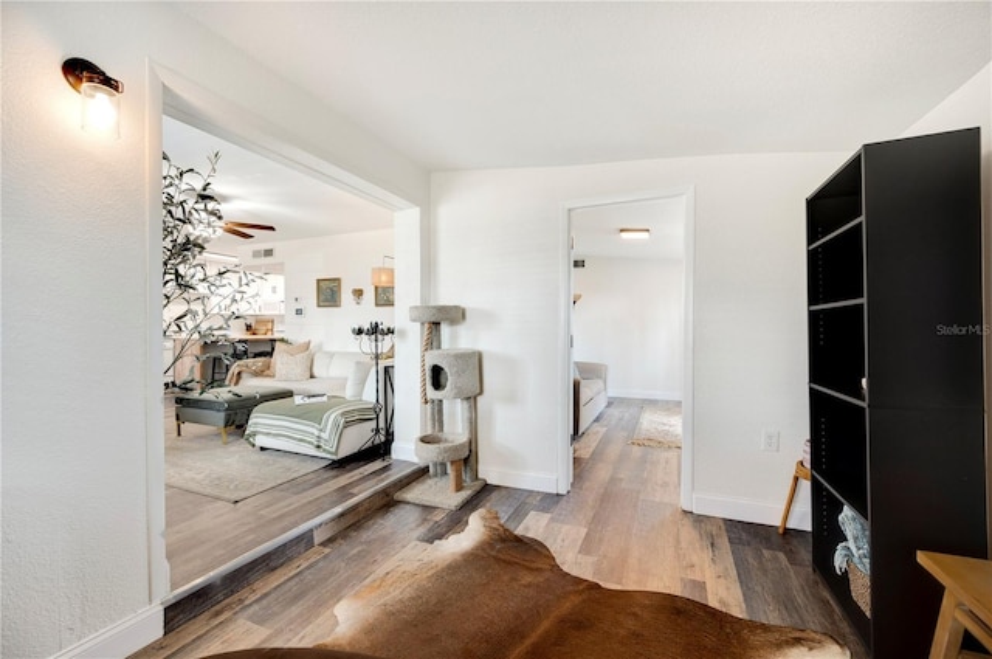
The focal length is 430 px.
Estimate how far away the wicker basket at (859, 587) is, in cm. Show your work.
Edge pixels: (850, 562), (870, 618)
Real span ≈ 22.4 cm
Apparent span = √((870 − 850)² + (618 − 562)²) = 59 px
Distance = focal length × real span ÷ apparent span = 430 × 22.4 ÷ 59 = 163.3 cm
